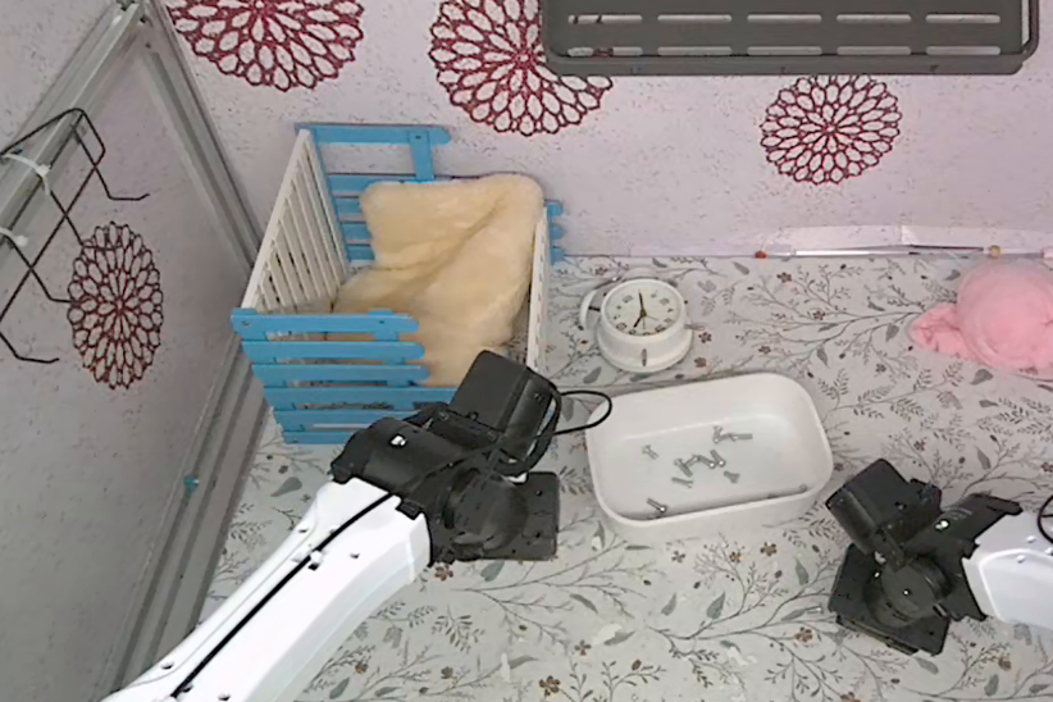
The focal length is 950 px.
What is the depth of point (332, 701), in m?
0.881
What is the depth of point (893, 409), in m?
1.093
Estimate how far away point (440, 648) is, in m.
0.911
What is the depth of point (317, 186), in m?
1.093
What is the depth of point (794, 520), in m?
0.997
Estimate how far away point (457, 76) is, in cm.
107.8
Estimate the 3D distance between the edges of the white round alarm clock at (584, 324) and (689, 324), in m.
0.124
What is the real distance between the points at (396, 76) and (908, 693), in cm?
84.3
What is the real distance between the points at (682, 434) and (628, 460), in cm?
6.9
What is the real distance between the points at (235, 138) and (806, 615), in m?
0.846
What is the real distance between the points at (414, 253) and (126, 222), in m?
0.308
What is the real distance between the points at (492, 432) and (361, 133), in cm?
62.3
